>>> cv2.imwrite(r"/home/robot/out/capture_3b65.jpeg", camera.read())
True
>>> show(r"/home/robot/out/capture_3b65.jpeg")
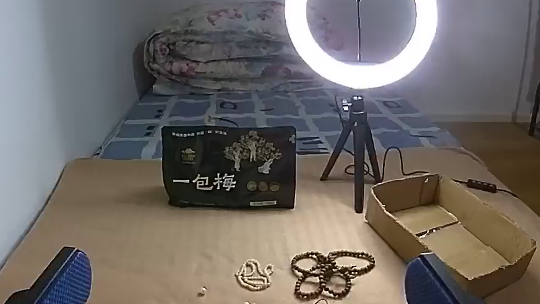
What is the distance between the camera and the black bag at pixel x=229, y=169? 662 millimeters.
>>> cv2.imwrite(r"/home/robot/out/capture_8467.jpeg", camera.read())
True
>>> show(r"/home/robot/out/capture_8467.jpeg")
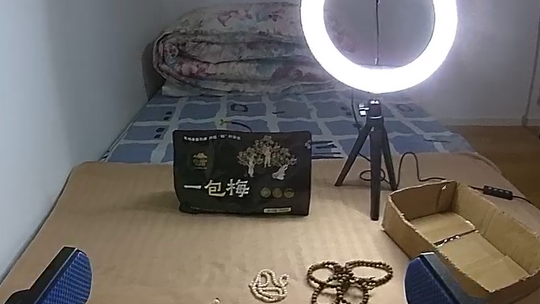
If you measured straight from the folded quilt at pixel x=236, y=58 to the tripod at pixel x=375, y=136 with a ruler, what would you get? 816 millimeters.
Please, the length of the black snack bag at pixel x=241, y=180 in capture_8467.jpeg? 235 millimeters.
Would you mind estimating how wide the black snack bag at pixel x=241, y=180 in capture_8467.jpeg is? 144 millimeters.
